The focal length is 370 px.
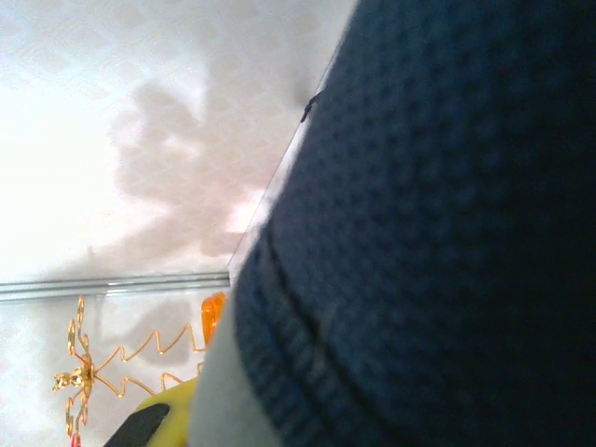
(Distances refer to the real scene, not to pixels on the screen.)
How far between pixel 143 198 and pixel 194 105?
21.6 centimetres

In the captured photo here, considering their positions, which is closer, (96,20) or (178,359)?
(96,20)

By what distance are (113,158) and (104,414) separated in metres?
0.540

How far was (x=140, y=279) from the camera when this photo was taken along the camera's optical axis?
0.866 meters

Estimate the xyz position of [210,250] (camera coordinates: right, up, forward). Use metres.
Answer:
(-0.195, -0.055, 0.822)

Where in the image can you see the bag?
(438, 234)

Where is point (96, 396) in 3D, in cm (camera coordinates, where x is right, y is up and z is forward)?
(-41.1, -34.6, 74.0)

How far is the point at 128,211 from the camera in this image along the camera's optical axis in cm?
62.2

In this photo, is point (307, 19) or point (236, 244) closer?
point (307, 19)

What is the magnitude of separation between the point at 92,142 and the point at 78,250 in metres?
0.313

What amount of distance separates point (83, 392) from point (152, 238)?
284 mm

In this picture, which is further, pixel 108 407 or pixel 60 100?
pixel 108 407

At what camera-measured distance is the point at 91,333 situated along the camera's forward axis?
79.6cm

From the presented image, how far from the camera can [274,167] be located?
0.604m

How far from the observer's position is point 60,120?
0.426 meters

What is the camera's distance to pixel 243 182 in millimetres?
624

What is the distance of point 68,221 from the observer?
0.603m

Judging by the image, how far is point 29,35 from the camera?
13.25 inches
